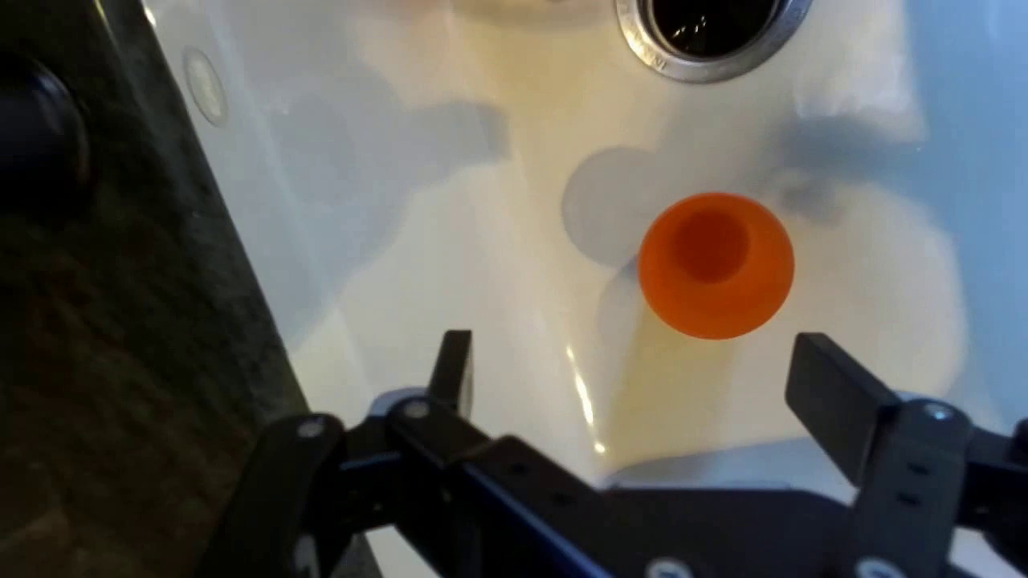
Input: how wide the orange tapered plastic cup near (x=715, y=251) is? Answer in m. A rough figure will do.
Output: 0.08m.
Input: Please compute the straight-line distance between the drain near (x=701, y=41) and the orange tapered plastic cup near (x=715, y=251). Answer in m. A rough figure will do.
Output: 0.13m.
